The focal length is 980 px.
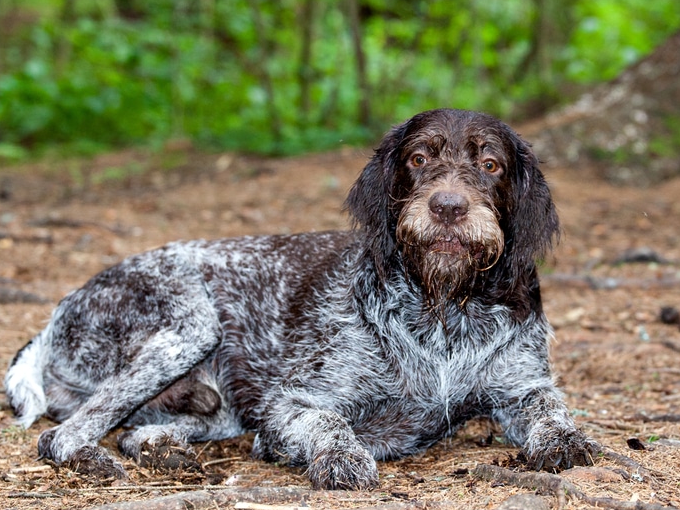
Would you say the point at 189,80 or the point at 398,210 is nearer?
the point at 398,210

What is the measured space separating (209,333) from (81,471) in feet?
3.53

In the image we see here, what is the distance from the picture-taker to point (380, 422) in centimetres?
491

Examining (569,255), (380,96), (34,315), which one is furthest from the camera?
(380,96)

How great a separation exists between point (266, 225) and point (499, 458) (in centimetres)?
517

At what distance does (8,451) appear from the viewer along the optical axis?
4667mm

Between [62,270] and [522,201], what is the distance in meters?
4.73

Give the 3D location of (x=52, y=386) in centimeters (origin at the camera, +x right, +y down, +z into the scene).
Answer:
(-160, 73, 540)

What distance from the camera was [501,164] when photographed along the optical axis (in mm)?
4621

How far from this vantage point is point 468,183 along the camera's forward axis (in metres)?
4.45

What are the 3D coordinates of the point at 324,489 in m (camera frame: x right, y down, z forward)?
(-0.07, 0.99, 4.12)

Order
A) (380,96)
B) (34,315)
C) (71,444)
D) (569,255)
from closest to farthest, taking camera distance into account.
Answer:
(71,444), (34,315), (569,255), (380,96)

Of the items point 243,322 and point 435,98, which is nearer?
point 243,322

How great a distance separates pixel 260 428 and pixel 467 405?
104 cm

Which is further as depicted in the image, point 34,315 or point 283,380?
point 34,315

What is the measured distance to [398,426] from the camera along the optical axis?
4871mm

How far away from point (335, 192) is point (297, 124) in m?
4.00

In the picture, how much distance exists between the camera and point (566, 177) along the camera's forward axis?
34.4ft

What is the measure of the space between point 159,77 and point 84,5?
6985 millimetres

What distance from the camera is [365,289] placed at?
5.02 meters

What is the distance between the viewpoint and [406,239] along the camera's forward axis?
4.43m

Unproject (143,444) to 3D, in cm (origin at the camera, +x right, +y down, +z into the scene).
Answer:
(-94, 91, 467)

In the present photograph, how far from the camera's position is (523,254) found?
4.66 m
